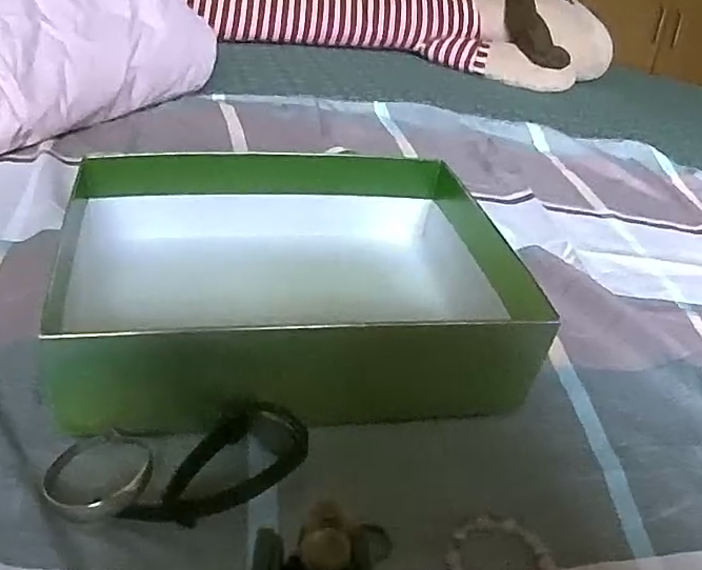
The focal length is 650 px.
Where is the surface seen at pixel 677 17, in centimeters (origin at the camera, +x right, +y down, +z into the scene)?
(82.3, -70.3, 139.5)

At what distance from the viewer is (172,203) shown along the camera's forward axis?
1.539 ft

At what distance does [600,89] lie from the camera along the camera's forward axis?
114.9 cm

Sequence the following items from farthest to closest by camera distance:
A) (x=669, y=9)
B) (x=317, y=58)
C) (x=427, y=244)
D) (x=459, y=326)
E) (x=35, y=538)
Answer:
1. (x=669, y=9)
2. (x=317, y=58)
3. (x=427, y=244)
4. (x=459, y=326)
5. (x=35, y=538)

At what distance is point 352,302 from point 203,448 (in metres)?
0.175

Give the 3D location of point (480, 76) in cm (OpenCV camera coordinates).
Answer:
(21.8, -35.5, 104.0)

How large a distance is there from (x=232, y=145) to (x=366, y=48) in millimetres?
509

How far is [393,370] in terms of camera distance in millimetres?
338

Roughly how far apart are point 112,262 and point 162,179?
7.1cm

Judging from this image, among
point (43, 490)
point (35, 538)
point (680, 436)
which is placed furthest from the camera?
point (680, 436)

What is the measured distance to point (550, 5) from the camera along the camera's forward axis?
1.057 metres

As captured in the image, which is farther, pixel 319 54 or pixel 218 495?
pixel 319 54

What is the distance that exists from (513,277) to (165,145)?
1.294ft

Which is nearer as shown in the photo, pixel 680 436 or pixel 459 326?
pixel 459 326

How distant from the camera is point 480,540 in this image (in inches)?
12.06

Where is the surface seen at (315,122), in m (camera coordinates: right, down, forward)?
(-0.039, -0.189, 0.734)

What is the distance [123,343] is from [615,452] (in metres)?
0.295

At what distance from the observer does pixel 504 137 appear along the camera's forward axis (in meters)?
0.790

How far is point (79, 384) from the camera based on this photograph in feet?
0.968

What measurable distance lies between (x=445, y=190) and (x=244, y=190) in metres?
0.152

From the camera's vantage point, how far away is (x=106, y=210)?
0.454 metres

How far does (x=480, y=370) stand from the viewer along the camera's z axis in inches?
13.95

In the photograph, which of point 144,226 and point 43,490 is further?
point 144,226
